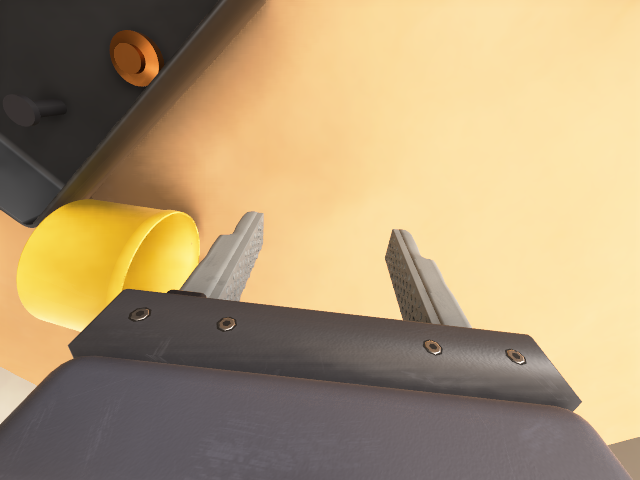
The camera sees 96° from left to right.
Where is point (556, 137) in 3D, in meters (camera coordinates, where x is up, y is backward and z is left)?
(0.073, -0.205, -0.168)

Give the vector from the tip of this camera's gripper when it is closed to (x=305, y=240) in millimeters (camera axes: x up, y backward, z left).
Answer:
(-3, -90, 16)

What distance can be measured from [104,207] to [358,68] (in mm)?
194

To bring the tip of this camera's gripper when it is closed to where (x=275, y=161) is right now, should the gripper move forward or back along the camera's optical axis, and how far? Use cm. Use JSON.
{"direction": "forward", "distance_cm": 5.7}

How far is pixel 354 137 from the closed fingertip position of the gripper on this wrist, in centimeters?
8.9

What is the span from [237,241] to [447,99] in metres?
0.17

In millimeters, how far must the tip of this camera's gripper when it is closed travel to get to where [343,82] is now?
108

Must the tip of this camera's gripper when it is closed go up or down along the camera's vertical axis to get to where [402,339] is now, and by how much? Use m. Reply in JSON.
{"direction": "down", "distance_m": 0.027}

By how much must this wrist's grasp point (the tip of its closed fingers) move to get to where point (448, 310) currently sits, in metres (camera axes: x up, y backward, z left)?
(-0.027, 0.061, -0.042)

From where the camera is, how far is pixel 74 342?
0.06 metres

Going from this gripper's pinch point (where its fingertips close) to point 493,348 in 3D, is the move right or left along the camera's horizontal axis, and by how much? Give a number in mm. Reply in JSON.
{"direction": "right", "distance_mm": 40}

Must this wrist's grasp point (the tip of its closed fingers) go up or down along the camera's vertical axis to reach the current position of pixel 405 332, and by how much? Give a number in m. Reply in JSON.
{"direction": "down", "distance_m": 0.026}

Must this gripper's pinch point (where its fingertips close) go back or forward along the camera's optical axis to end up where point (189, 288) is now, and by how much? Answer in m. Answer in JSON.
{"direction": "back", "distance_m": 0.067}

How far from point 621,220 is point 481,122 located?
0.496ft

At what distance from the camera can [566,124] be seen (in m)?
0.20

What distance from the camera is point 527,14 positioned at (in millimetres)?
172

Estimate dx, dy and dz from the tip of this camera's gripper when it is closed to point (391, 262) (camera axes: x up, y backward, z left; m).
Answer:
(-0.014, 0.010, -0.034)

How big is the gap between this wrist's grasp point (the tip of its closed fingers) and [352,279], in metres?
0.12

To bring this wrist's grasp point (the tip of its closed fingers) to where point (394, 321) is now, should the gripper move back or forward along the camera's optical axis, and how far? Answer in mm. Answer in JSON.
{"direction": "back", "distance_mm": 87}

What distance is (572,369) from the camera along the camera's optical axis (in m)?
0.32
